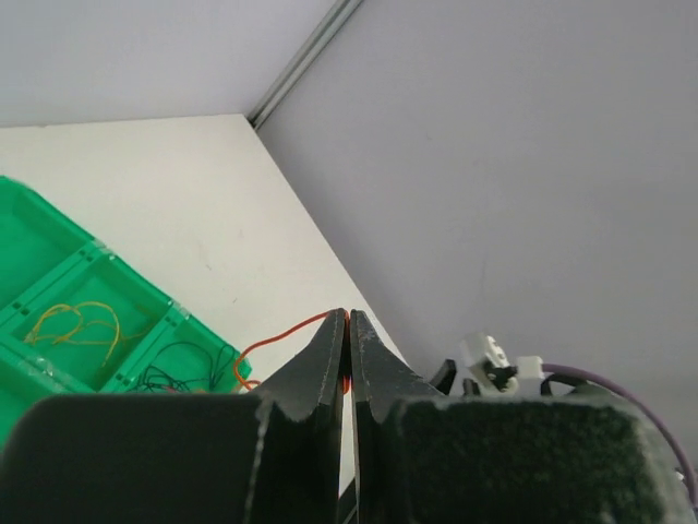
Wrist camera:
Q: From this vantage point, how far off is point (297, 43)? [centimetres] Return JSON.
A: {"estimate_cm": 80.7}
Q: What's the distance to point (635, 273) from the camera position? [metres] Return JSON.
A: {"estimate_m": 0.678}
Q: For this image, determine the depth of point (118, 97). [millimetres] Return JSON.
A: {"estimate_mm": 650}
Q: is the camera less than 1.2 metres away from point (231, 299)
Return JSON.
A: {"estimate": true}
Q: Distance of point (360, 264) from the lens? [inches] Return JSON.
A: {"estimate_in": 37.5}
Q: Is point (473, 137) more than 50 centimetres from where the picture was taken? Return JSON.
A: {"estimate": true}
